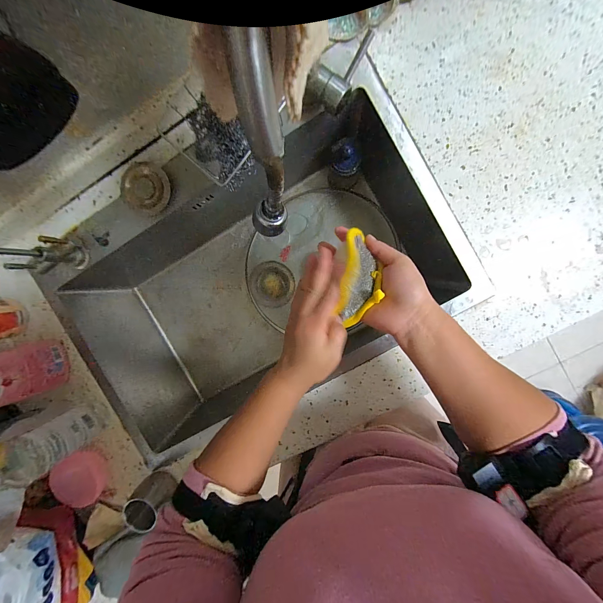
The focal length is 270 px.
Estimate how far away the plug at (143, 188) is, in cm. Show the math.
Opposite edges: (151, 161), (151, 216)
Actual span: about 9.0 cm
Span in the image = 216 - 161 = 55 px
Distance from the camera = focal length * actual span / span in the image = 270 * 9.0 / 55 = 44.2 cm
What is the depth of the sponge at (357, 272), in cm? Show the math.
Opposite edges: (357, 228), (349, 329)
Actual span: about 11.4 cm
Span in the image = sqrt((357 - 349)^2 + (329 - 228)^2) = 101 px
Distance from the camera = focal length * actual span / span in the image = 270 * 11.4 / 101 = 30.5 cm
